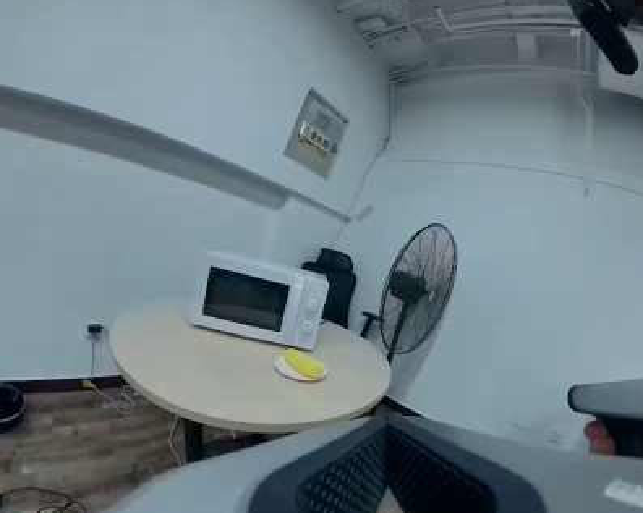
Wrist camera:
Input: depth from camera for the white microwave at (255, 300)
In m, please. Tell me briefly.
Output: Maybe 0.82 m.
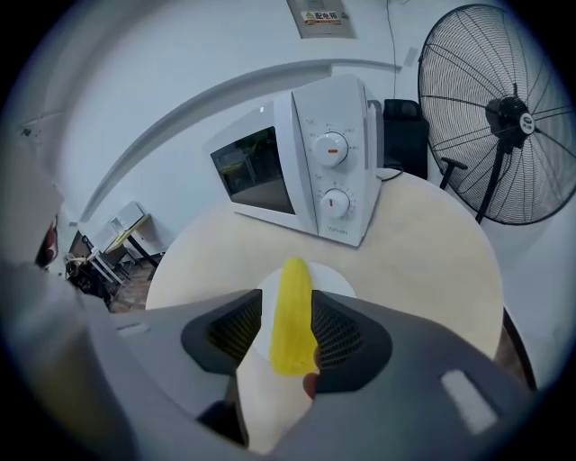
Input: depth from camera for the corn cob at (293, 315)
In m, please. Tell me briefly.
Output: Maybe 0.14 m.
